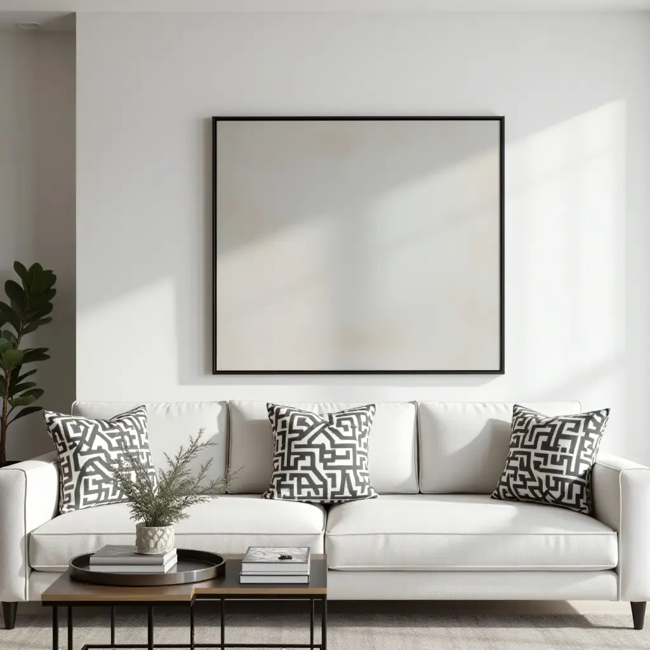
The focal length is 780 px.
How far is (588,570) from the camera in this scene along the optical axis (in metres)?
2.96

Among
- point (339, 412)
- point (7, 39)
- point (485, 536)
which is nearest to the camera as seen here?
point (485, 536)

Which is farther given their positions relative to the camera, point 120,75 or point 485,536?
point 120,75

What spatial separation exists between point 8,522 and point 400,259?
214cm

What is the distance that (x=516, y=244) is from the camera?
395cm

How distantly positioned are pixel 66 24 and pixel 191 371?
6.37ft

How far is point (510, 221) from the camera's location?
395 centimetres

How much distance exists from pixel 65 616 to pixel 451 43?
3197 millimetres

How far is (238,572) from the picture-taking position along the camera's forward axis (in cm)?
240

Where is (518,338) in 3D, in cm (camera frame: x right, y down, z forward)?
(98, 7, 394)

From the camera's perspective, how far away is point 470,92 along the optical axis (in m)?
3.96

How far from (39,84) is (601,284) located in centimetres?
317

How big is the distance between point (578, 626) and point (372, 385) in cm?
146

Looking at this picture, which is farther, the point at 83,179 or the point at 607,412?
the point at 83,179

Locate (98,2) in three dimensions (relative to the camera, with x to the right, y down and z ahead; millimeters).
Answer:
(-1117, -1590, 3848)

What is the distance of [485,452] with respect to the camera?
11.6 feet

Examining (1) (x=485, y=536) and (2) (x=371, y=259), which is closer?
(1) (x=485, y=536)

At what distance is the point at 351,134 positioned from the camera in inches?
155

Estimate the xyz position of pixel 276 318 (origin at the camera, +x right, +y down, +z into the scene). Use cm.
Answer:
(-24, -3, 393)

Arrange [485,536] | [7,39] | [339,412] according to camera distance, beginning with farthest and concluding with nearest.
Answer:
1. [7,39]
2. [339,412]
3. [485,536]

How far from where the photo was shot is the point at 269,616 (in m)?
3.14

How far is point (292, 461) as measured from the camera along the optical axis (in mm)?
3326

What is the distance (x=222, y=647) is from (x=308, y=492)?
0.90 m
